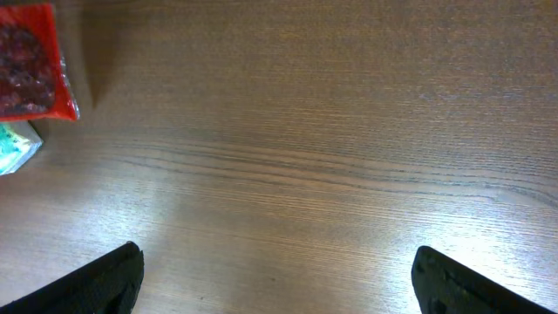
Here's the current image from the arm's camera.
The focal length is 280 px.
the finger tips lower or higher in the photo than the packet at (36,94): lower
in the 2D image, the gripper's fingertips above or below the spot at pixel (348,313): above
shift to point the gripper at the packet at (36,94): 0.238 m to the left; 0.012 m up
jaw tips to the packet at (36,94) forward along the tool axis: 0.202 m
